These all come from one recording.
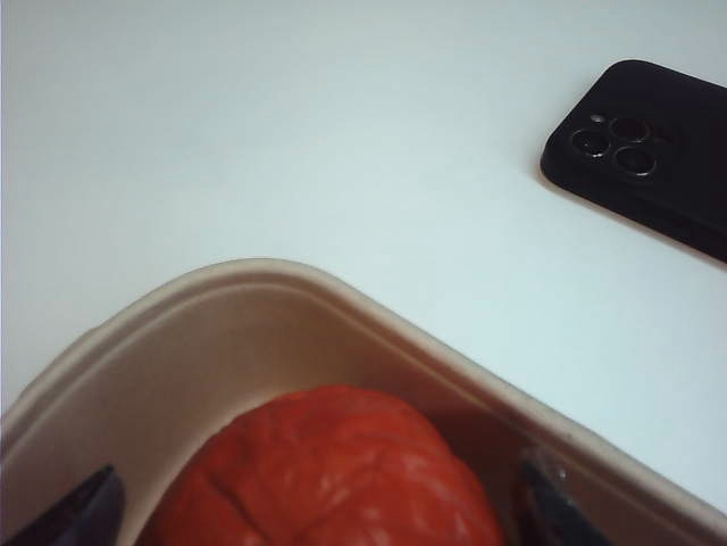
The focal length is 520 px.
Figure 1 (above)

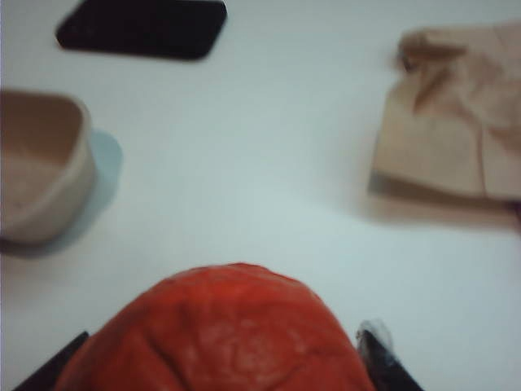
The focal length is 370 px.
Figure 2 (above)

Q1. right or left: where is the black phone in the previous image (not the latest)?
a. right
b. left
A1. a

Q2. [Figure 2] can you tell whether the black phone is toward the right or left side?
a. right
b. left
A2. b

